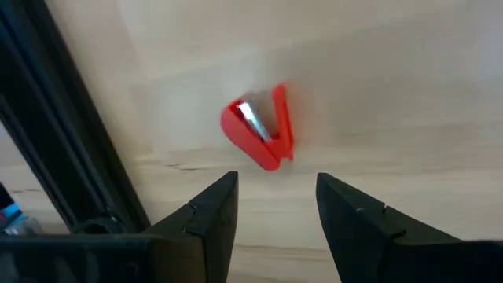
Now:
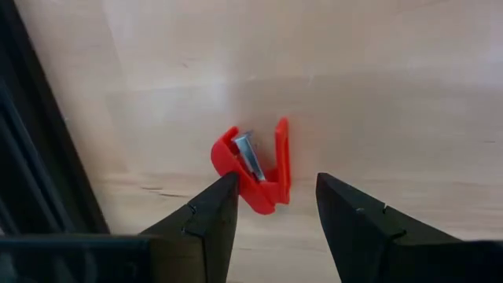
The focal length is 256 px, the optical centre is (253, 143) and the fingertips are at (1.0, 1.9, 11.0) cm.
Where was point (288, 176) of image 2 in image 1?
[290, 134]
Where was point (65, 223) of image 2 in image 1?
[108, 203]
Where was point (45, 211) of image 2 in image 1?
[91, 194]
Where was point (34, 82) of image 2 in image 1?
[73, 83]
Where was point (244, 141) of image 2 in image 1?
[246, 105]
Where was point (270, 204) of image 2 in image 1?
[276, 160]
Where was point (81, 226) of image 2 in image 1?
[120, 204]
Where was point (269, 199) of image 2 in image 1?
[275, 155]
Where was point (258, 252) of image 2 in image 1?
[268, 212]
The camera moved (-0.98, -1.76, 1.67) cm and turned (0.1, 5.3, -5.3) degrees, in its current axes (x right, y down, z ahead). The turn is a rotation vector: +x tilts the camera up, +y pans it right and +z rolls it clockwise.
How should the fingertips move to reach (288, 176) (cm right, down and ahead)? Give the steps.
In image 1: (290, 134)
Lens distortion: small
Corrected for the turn = (290, 134) rotated by (-0.1, -5.3, 5.3) degrees = (267, 137)
Parallax in y = 137 - 176 = -39 px
Pixels from centre = 137 - 143 = -6 px
Depth = (focal length × move down - pixels from centre × move ahead) / parallax = (256 × (-1.76) - (-6) × 1.67) / (-39) = (-450.56 - (-10.02)) / (-39) = -440.54 / (-39) = 11.3 cm
Right of the camera = (x - centre x) × depth / focal length = (288 - 253) × 11.3 / 256 = 1.5 cm
Down from the camera = (y - centre y) × depth / focal length = (176 - 143) × 11.3 / 256 = 1.5 cm
Offset = (right, down, depth) - fingertips = (1.5, 1.5, 11.3) - (1.0, 1.9, 11.0) = (0.5, -0.4, 0.3) cm
Between the fingers? yes
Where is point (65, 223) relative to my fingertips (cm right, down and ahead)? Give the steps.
In image 1: (108, 203)
Lens distortion: small
Corrected for the turn = (108, 203) rotated by (-0.1, -5.3, 5.3) degrees = (69, 192)
Parallax in y = 192 - 223 = -31 px
Pixels from centre = 192 - 143 = 49 px
Depth = (focal length × move down - pixels from centre × move ahead) / parallax = (256 × (-1.76) - 49 × 1.67) / (-31) = (-450.56 - 81.83) / (-31) = -532.39 / (-31) = 17.2 cm
Right of the camera ≈ -12.8 cm
Down from the camera ≈ 5.5 cm
Offset = (right, down, depth) - fingertips = (-12.8, 5.5, 17.2) - (1.0, 1.9, 11.0) = (-13.8, 3.6, 6.2) cm
Between the fingers? no
